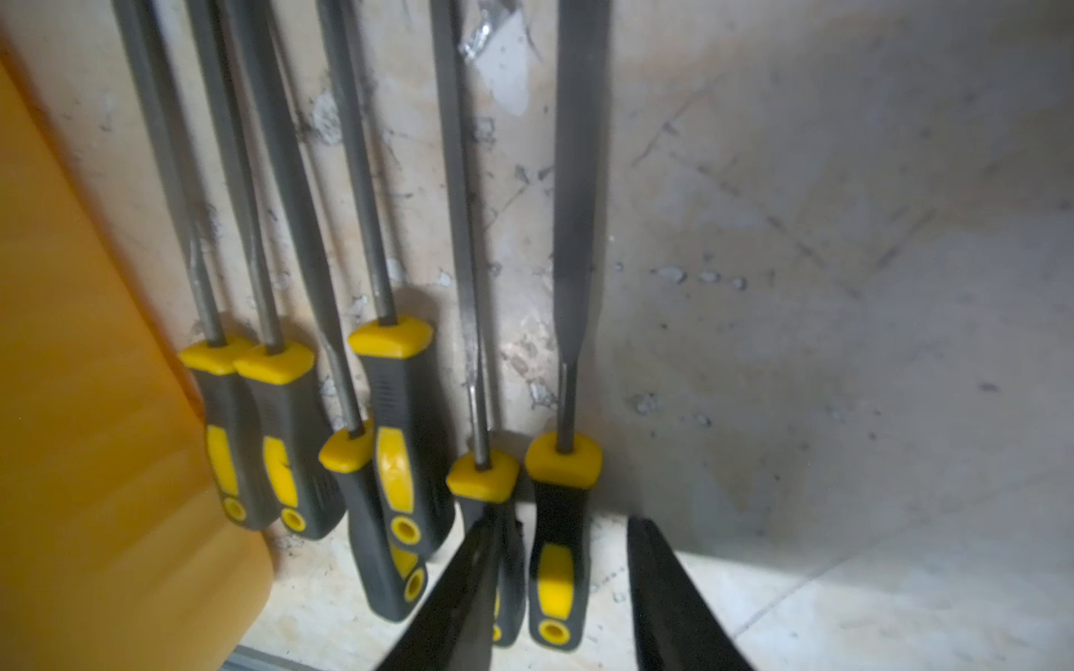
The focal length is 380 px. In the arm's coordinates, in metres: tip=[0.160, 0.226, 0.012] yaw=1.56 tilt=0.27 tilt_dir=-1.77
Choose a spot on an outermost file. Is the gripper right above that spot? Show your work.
Outermost file: at (561, 558)
Spot straight below the gripper: (567, 547)
Gap right in the image: about 0.000 m
Gap up in the image: about 0.004 m
Image right, in the arm's axes = (cos(yaw), sin(yaw)) = (cos(1.56), sin(1.56)) = (0.011, 1.000)
Image up, in the arm's axes = (-sin(yaw), cos(yaw)) = (-1.000, 0.011)
Move = gap right * image right + gap up * image up = 0.000 * (0.011, 1.000) + 0.004 * (-1.000, 0.011) = (-0.004, 0.000) m
Goal = tip + move = (0.160, 0.226) + (-0.004, 0.000) = (0.156, 0.226) m
Distance to move = sqrt((-0.004)^2 + 0.000^2) = 0.004 m
Lined up (within 0.02 m)? 0.004 < 0.02, so yes
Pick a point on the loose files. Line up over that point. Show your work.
Loose files: at (400, 407)
Spot straight below the gripper: (567, 547)
Gap right in the image: about -0.039 m
Gap up in the image: about 0.036 m
Image right, in the arm's axes = (cos(yaw), sin(yaw)) = (cos(1.56), sin(1.56)) = (0.011, 1.000)
Image up, in the arm's axes = (-sin(yaw), cos(yaw)) = (-1.000, 0.011)
Move = gap right * image right + gap up * image up = -0.039 * (0.011, 1.000) + 0.036 * (-1.000, 0.011) = (-0.036, -0.039) m
Goal = tip + move = (0.160, 0.226) + (-0.036, -0.039) = (0.124, 0.187) m
Distance to move = sqrt((-0.036)^2 + (-0.039)^2) = 0.053 m
Already lined up (within 0.02 m)? 0.053 >= 0.02, so no
